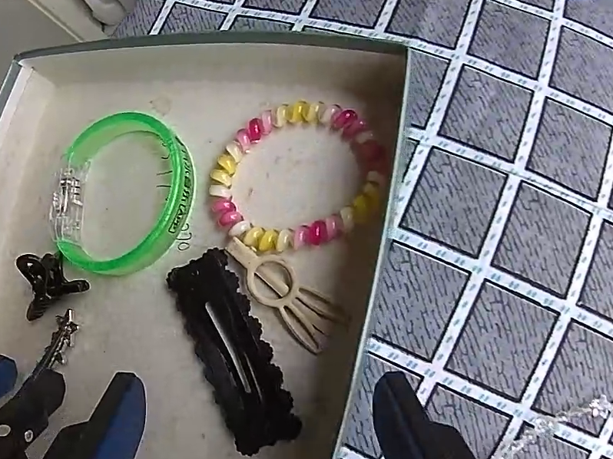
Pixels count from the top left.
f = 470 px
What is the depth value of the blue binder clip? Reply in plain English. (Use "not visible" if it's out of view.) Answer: not visible
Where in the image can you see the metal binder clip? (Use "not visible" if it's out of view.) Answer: not visible
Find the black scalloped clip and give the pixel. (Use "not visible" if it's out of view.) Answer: (x=236, y=354)
